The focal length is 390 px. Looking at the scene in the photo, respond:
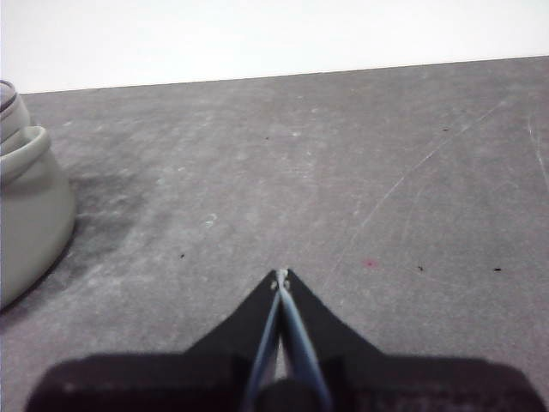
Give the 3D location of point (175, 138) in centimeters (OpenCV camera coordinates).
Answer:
(-15.1, -9.5, 55.4)

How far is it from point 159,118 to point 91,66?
308 millimetres

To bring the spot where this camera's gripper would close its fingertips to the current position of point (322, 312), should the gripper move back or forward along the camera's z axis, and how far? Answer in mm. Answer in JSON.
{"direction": "back", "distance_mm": 36}

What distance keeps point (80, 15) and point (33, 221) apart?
0.631 meters

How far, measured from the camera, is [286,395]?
83 mm

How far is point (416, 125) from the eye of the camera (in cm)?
49.1

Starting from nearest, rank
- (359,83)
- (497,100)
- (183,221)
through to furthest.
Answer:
(183,221) → (497,100) → (359,83)

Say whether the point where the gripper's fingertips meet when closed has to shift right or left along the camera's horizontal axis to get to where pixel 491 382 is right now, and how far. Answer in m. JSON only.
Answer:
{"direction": "right", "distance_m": 0.029}

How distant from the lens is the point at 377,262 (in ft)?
0.983

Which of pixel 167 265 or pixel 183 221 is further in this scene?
pixel 183 221

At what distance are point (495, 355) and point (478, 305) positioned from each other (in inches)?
1.49

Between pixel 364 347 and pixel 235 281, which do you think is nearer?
pixel 364 347

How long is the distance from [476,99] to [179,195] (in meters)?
0.419

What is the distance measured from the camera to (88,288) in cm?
31.5

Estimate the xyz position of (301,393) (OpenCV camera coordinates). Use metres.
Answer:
(0.004, 0.040, 0.083)

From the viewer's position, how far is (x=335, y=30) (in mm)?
697

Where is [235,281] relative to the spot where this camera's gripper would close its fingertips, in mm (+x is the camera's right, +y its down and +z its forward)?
(-36, 34, 167)

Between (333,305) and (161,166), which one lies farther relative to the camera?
(161,166)

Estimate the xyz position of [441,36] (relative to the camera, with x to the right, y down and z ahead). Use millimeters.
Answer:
(277, -292, 674)

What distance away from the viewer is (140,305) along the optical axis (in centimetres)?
29.3

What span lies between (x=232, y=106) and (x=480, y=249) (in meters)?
0.453

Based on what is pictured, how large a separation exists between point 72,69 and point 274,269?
2.462ft

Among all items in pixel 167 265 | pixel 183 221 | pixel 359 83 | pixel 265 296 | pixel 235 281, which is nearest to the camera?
pixel 265 296

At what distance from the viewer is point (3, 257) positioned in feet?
0.897

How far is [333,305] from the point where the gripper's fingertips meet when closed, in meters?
0.148

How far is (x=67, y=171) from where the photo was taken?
1.652ft

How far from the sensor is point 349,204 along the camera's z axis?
368mm
